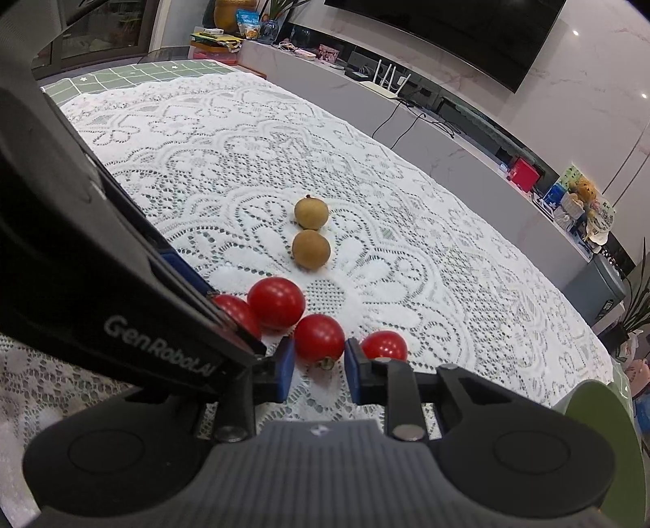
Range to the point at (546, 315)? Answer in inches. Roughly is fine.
12 inches
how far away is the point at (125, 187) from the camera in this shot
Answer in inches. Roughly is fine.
8 inches
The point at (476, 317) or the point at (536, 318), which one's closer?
the point at (476, 317)
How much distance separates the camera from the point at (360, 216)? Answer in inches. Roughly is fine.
11 inches
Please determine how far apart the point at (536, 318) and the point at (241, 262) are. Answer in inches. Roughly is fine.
13 inches
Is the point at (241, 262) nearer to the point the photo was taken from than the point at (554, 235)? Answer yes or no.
yes
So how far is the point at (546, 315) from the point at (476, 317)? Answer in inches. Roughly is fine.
6 inches
